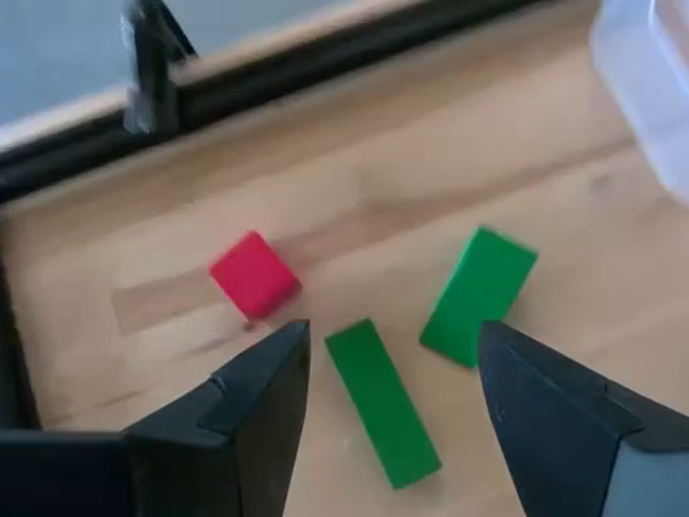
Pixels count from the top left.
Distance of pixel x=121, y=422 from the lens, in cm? 23.6cm
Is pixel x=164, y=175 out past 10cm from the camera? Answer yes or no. yes
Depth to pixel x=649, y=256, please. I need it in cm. 23.0cm
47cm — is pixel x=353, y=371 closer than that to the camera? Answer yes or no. yes
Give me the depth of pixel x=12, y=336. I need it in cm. 24.2cm
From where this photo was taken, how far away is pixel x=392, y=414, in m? 0.217m
